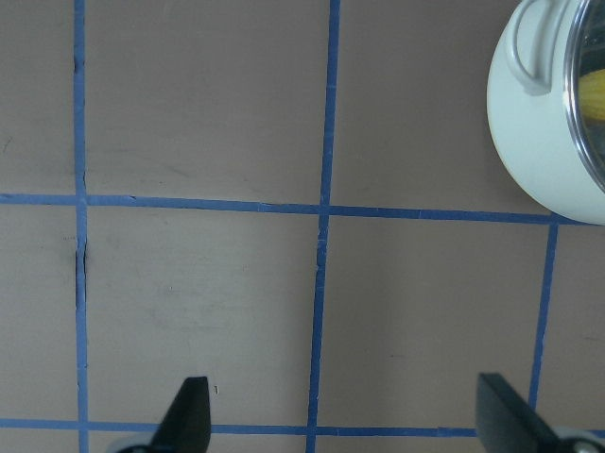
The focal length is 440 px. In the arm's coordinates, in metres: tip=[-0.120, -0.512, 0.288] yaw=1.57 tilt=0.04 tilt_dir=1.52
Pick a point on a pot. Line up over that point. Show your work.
Pot: pixel (546, 131)
Where the gripper would land: (306, 254)
Offset right in the picture ~ 0.175 m
Offset up in the picture ~ 0.109 m
Picture right, in the arm's axes = (cos(yaw), sin(yaw)) = (cos(1.57), sin(1.57)) = (0.001, 1.000)
Picture up, in the arm's axes = (-sin(yaw), cos(yaw)) = (-1.000, 0.001)
Move = offset right * picture right + offset up * picture up = 0.175 * (0.001, 1.000) + 0.109 * (-1.000, 0.001) = (-0.109, 0.175) m
Goal = tip + move = (-0.120, -0.512) + (-0.109, 0.175) = (-0.229, -0.337) m
Distance to move = sqrt((-0.109)**2 + 0.175**2) = 0.206 m
Already lined up (within 0.02 m)? 0.206 >= 0.02, so no
